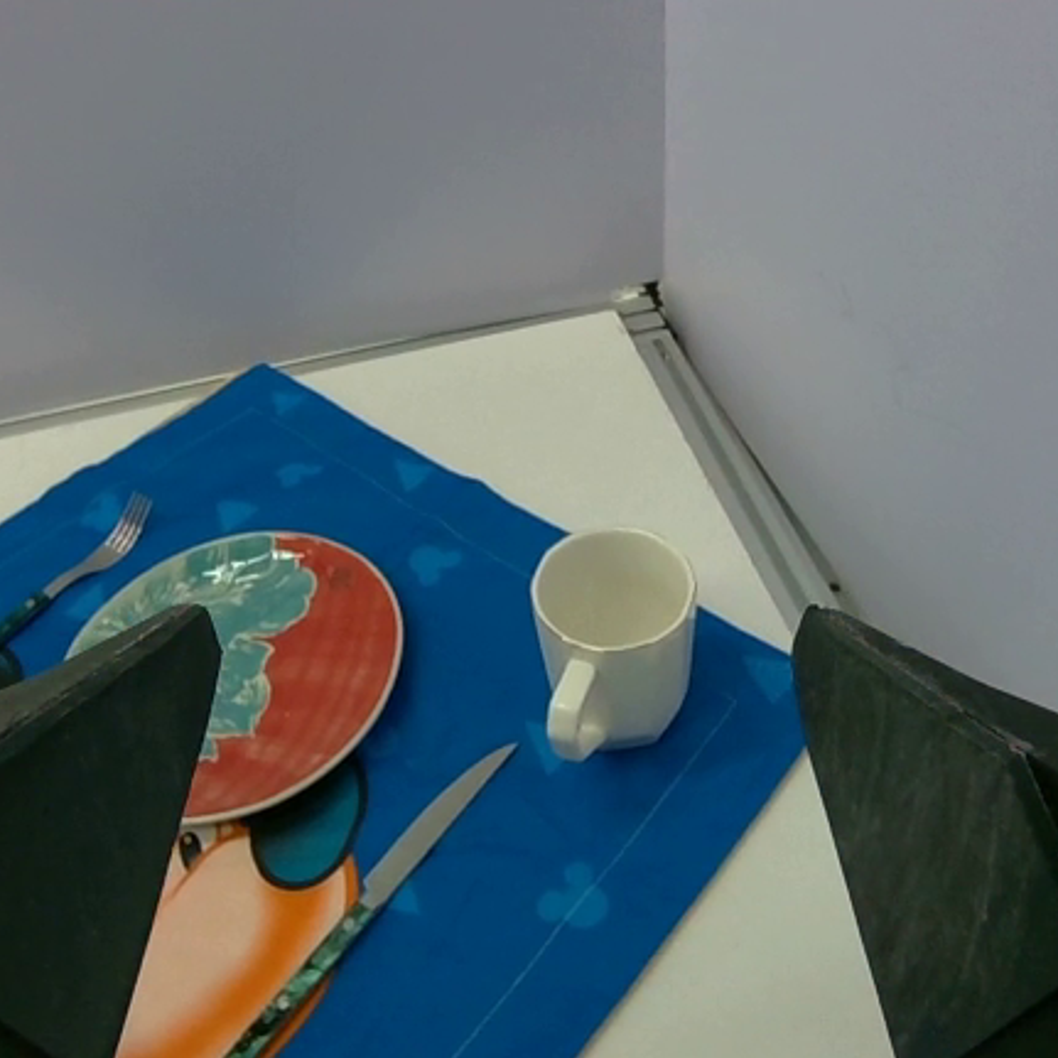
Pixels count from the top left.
Before I do anything, I need to know how wide the white cup at (612, 590) is. Measure in inches. -> 2.9 in
For the white cup at (612, 590) and the plate at (305, 617), which is farther from the camera? -> The plate
How far from the camera would you say the placemat at (531, 921) is? Measure in inches. -> 18.8 in
Give me the depth of the thin shiny utensil at (443, 811). Measure in inches. -> 20.7 in
